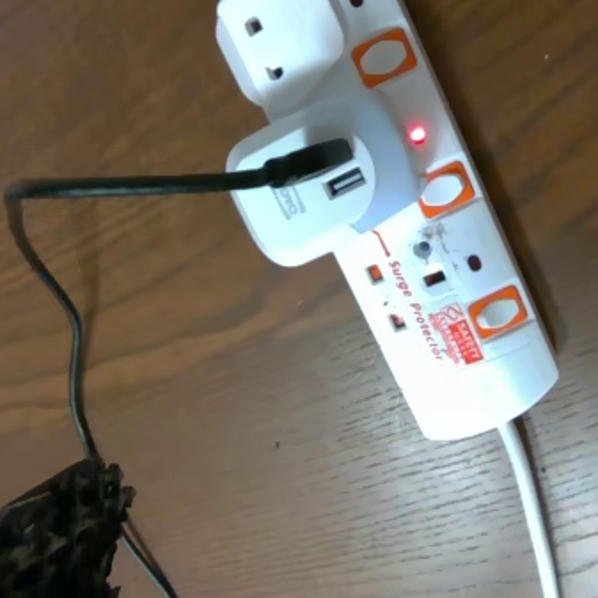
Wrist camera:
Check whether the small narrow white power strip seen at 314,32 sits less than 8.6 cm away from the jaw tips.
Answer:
No
